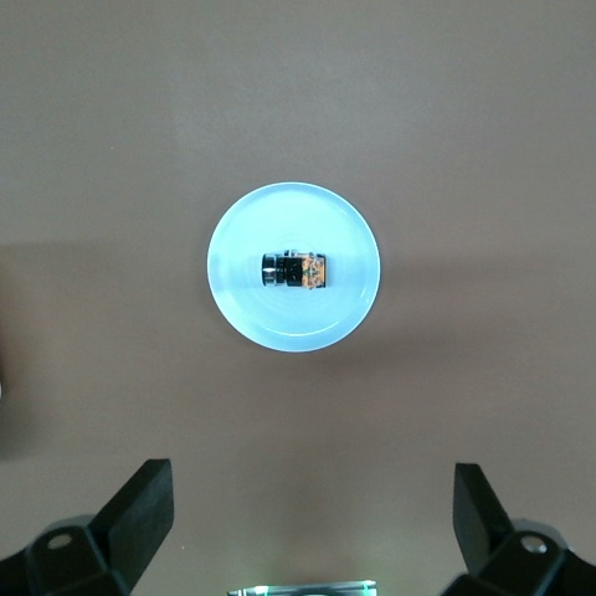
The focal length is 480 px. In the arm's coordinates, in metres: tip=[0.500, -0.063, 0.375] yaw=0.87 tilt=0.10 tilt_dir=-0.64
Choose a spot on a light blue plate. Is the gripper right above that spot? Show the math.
Light blue plate: at (287, 216)
Going straight down, the gripper lands at: (333, 279)
Error right in the picture: about -0.048 m
Error up in the picture: about 0.069 m
Picture right, in the arm's axes = (cos(yaw), sin(yaw)) = (cos(0.87), sin(0.87)) = (0.645, 0.764)
Picture up, in the arm's axes = (-sin(yaw), cos(yaw)) = (-0.764, 0.645)
Move = error right * picture right + error up * picture up = -0.048 * (0.645, 0.764) + 0.069 * (-0.764, 0.645) = (-0.084, 0.008) m
New position = tip + move = (0.500, -0.063) + (-0.084, 0.008) = (0.416, -0.055) m
Distance to move = sqrt((-0.084)^2 + 0.008^2) = 0.084 m
Lined up (within 0.02 m)? 0.084 >= 0.02, so no
